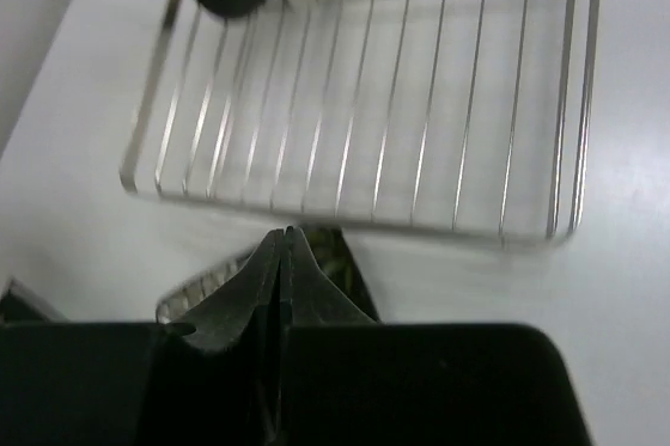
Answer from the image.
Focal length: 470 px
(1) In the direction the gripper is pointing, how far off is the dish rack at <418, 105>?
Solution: 20 centimeters forward.
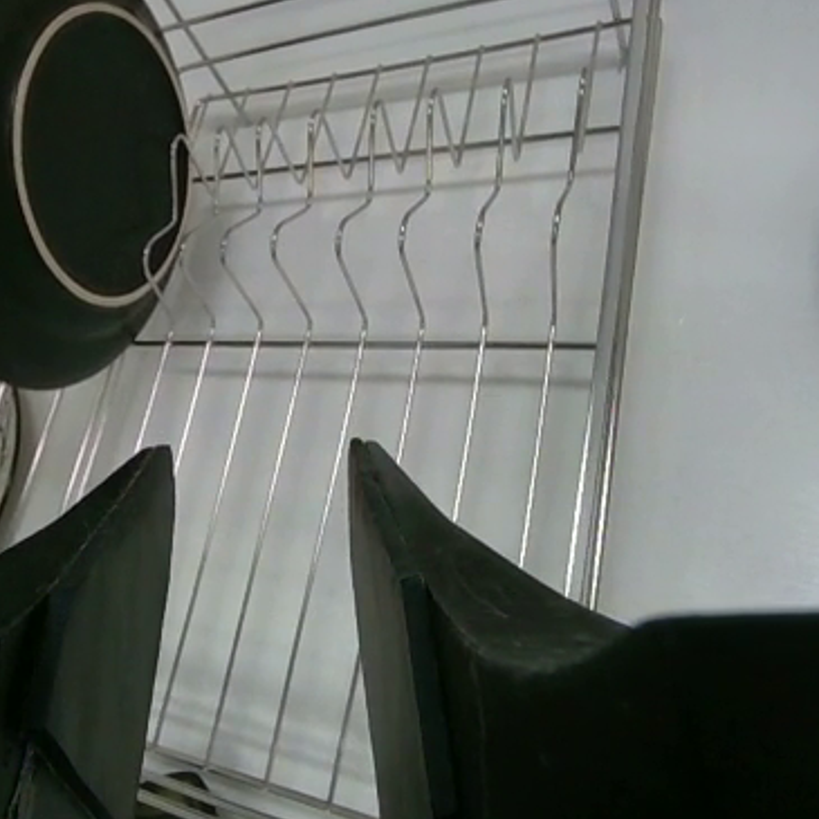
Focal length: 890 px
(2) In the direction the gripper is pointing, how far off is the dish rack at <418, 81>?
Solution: 36 centimeters forward.
